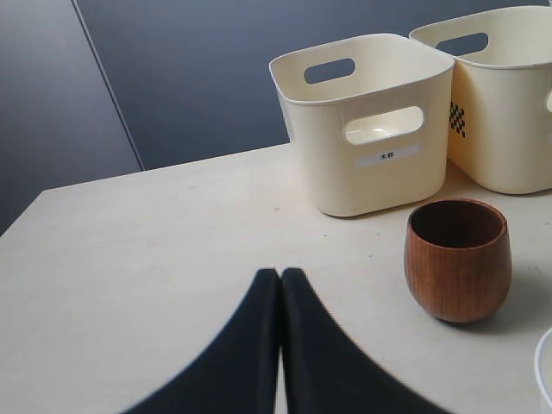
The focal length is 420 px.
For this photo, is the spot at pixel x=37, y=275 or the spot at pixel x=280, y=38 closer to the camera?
spot at pixel x=37, y=275
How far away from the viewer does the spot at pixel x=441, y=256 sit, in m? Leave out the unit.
0.310
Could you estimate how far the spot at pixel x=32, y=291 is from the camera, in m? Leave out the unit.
0.503
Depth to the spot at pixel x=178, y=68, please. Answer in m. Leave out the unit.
1.013
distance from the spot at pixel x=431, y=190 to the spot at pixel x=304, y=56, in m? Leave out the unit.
0.274
